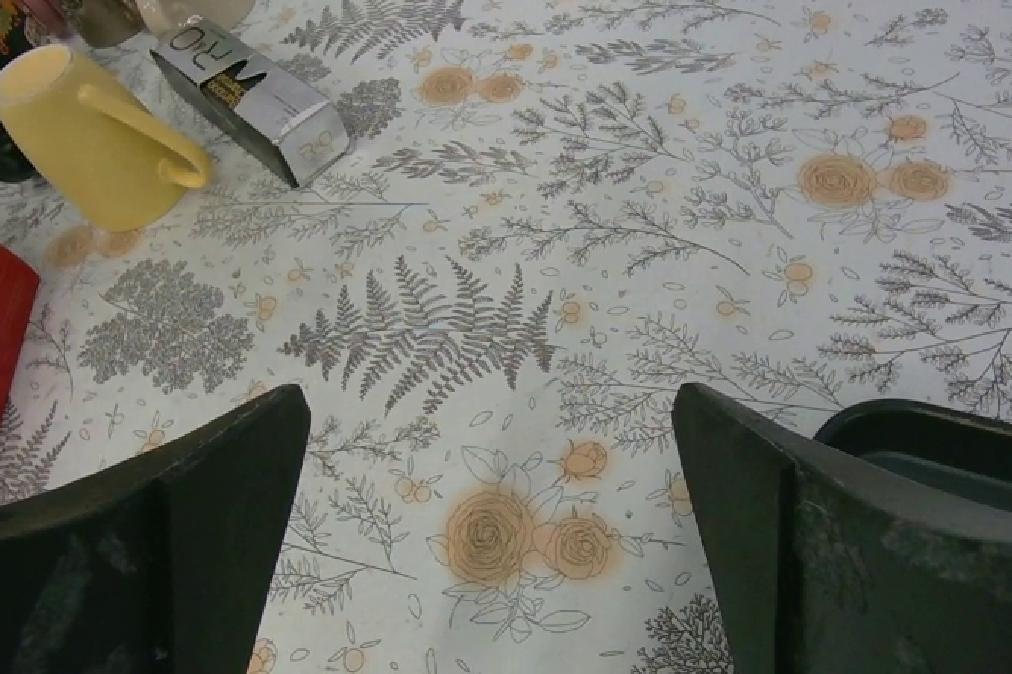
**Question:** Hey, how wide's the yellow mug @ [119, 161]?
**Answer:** 3.1 inches

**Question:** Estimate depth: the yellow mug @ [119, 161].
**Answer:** 16.5 inches

